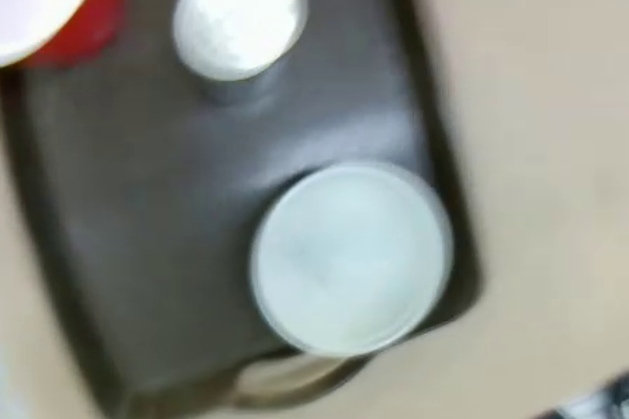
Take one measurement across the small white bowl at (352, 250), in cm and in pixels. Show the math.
Physical size: about 13.1 cm
Edge pixels: (351, 164), (351, 355)
Apparent size = 355 - 164 = 191 px
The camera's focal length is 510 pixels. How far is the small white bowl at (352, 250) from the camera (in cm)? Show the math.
Distance = focal length * physical size / apparent size = 510 * 13.1 / 191 = 35.0 cm
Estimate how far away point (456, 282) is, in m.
0.376
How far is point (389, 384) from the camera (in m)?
0.401
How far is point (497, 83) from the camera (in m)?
0.370
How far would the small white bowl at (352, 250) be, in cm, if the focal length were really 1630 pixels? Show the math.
Distance = focal length * physical size / apparent size = 1630 * 13.1 / 191 = 111.8 cm
